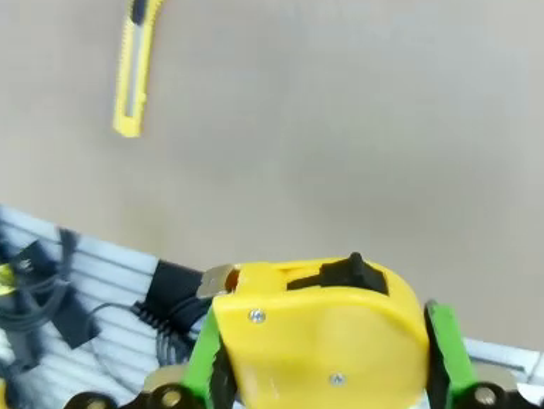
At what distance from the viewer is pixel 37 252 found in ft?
2.09

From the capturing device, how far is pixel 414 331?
12.0cm

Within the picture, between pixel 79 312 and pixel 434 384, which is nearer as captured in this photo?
pixel 434 384

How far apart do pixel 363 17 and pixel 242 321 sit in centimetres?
30.5

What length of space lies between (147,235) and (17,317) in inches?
13.37

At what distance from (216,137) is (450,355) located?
0.33 meters

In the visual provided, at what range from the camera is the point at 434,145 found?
0.39 metres

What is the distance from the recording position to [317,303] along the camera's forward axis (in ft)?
0.39

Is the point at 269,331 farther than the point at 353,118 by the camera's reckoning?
No

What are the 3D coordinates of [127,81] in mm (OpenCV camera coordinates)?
(-119, -99, 401)

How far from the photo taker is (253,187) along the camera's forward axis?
0.42m

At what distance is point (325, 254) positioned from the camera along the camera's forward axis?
425 millimetres

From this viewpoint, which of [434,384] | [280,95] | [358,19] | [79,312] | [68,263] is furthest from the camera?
[79,312]

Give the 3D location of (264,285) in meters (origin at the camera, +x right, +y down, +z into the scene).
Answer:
(-0.002, 0.020, 0.128)

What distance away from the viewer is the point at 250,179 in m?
0.42

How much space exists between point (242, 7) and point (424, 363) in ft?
1.07

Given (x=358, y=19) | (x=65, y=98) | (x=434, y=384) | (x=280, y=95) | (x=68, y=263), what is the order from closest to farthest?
1. (x=434, y=384)
2. (x=358, y=19)
3. (x=280, y=95)
4. (x=65, y=98)
5. (x=68, y=263)

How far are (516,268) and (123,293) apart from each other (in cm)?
46.9

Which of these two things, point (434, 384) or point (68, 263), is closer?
point (434, 384)

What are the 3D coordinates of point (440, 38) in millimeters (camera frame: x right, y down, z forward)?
(126, -125, 361)

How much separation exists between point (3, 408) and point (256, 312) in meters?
0.75

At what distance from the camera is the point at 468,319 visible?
16.59 inches

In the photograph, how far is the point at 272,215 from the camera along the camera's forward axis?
0.42 meters
